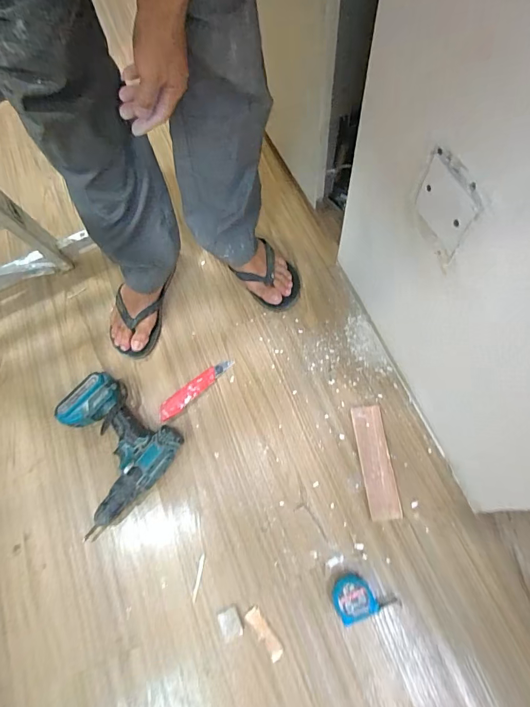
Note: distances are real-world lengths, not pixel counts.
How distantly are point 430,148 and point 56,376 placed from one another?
75.5 centimetres

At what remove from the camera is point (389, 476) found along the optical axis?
0.688 meters

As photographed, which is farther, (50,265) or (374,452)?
(50,265)

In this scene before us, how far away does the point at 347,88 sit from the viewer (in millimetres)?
601

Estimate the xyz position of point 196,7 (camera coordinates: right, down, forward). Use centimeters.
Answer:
(-7.2, -36.5, 42.3)

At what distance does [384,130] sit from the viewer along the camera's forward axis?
495 mm

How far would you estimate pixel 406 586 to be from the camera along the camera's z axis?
63.5cm

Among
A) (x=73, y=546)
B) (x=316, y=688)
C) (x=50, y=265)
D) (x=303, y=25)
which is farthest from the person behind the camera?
(x=50, y=265)

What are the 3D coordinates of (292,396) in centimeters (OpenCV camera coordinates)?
(5.2, 8.1, 75.8)

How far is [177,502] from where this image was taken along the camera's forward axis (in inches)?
27.68

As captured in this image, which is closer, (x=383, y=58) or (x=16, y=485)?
(x=383, y=58)

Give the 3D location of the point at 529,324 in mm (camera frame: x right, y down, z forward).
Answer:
(265, -29, 403)

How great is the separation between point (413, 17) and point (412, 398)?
55.3cm

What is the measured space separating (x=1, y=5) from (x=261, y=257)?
0.503m

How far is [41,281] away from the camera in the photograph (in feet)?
2.933

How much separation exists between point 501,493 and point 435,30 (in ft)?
1.853

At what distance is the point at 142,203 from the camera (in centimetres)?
69.6

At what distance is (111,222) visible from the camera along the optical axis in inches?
27.31

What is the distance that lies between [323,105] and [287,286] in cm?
31.6

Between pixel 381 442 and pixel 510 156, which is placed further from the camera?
pixel 381 442

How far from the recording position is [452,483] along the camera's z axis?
0.691m

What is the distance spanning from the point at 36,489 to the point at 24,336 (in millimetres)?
320

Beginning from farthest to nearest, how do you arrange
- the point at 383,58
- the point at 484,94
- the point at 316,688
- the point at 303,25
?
the point at 316,688
the point at 303,25
the point at 383,58
the point at 484,94
